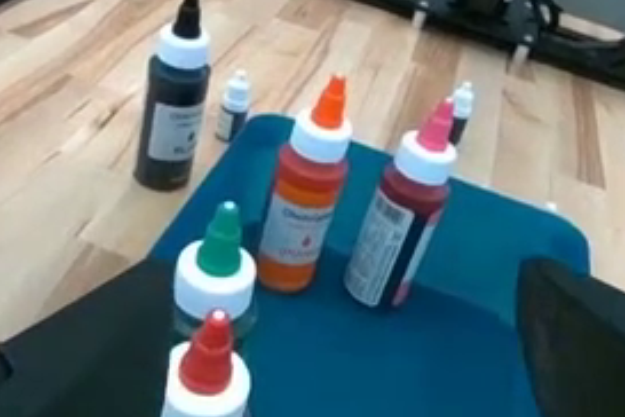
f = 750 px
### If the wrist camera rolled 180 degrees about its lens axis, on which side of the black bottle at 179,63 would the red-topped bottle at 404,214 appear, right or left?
left

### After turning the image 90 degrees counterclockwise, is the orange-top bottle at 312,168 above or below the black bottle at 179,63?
above

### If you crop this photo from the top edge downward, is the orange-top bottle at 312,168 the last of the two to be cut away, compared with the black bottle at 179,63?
yes

